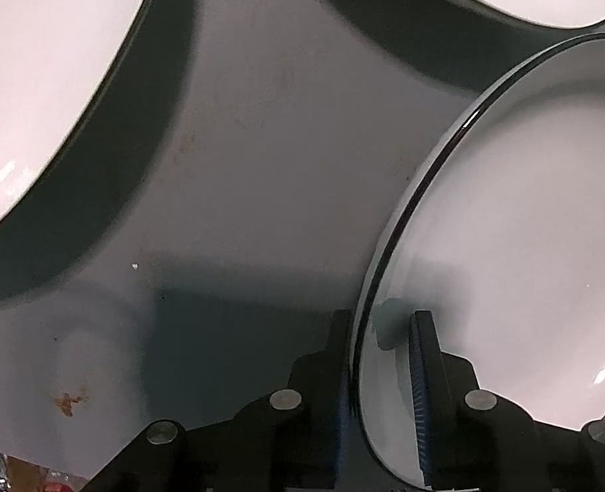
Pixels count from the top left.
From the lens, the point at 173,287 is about 128 millimeters away.
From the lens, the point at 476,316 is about 139 millimeters away.
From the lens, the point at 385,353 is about 121 millimeters away.
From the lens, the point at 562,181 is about 127 millimeters away.
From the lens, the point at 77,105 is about 81 millimeters away.
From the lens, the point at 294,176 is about 128 millimeters away.
